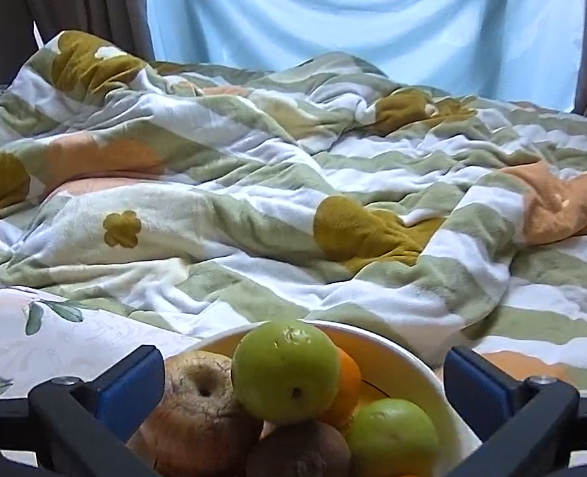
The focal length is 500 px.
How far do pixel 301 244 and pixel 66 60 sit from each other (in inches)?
28.99

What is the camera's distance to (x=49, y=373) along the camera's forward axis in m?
0.335

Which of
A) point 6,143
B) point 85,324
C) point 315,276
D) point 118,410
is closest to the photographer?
point 118,410

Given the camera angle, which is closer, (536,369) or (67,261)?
(536,369)

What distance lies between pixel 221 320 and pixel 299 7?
3.534ft

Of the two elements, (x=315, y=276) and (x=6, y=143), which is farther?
(x=6, y=143)

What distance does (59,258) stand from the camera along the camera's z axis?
71.3 centimetres

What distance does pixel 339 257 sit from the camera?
68.3cm

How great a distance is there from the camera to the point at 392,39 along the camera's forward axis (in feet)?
4.327

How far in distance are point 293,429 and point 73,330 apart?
0.225m

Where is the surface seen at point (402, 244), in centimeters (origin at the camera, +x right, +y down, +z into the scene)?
(14.3, 0.8, 65.5)

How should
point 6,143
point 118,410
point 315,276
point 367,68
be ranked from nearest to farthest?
1. point 118,410
2. point 315,276
3. point 6,143
4. point 367,68

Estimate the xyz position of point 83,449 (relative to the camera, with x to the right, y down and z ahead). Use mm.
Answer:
(-32, 32, 68)

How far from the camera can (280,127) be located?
0.913 m

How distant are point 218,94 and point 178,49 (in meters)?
0.699

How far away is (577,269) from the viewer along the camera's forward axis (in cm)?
65.5

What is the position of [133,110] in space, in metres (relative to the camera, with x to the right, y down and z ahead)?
(-0.299, -0.238, 0.888)

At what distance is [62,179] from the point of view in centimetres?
87.2

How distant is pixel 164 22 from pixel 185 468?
4.958ft

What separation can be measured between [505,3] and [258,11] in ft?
2.328

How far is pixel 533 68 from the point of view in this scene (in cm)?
123.8

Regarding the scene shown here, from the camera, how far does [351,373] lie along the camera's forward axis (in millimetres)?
276

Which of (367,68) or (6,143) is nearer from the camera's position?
(6,143)
